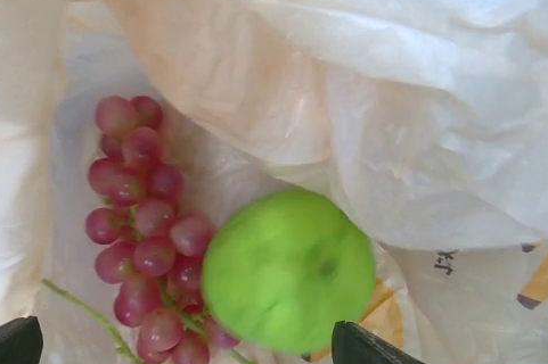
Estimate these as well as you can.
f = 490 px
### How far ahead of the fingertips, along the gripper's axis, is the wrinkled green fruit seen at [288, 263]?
0.04 m

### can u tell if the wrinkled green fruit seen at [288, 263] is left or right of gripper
right

